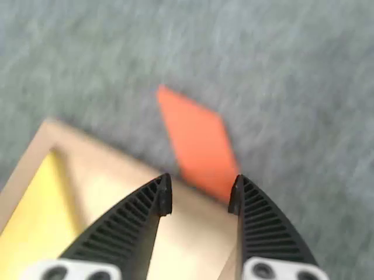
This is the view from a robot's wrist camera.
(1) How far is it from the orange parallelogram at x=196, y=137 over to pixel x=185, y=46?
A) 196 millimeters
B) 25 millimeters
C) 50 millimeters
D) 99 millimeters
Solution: C)
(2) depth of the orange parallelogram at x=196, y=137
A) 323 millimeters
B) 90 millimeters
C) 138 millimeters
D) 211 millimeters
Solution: C)
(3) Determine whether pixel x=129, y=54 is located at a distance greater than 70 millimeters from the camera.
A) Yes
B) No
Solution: A)
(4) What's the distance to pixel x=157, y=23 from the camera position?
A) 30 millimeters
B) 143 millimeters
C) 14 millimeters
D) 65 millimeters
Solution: B)
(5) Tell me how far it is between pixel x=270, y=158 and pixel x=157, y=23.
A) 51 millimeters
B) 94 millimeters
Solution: B)
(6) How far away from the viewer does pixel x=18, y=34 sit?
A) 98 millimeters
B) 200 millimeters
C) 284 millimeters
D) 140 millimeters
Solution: D)
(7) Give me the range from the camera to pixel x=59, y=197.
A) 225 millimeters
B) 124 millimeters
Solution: B)
